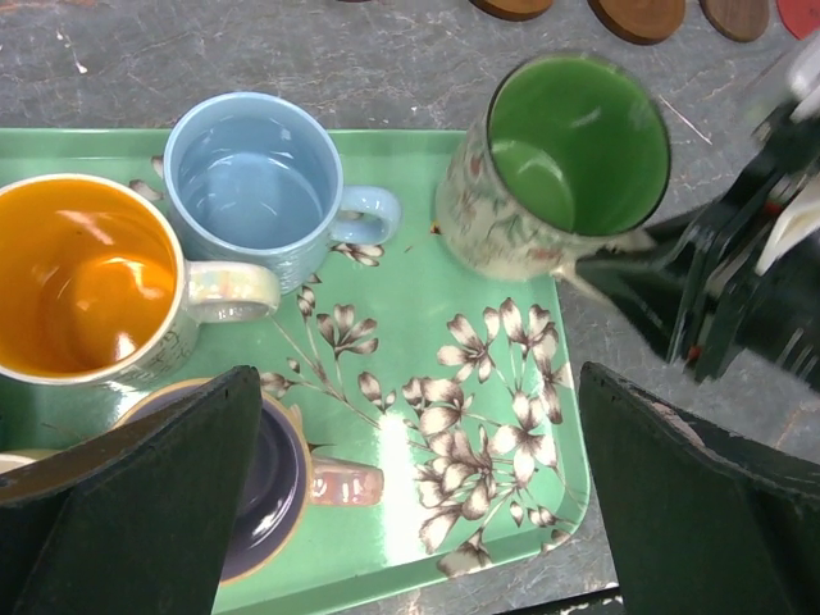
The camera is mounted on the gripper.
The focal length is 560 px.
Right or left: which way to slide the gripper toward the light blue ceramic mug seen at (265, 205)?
Confirmed: left.
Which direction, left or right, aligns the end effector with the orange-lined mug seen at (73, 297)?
Hmm, left.
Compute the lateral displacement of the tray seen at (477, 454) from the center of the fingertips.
About 4.0 cm right.
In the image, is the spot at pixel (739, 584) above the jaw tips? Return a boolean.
False.
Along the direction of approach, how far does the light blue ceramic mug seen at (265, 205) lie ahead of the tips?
Roughly 20.8 cm ahead of the tips.
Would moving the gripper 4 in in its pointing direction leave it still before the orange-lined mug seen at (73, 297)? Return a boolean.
true
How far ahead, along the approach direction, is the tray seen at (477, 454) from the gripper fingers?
That'd be 8.8 cm.
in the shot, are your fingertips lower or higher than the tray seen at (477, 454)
The fingertips are higher in the shot.
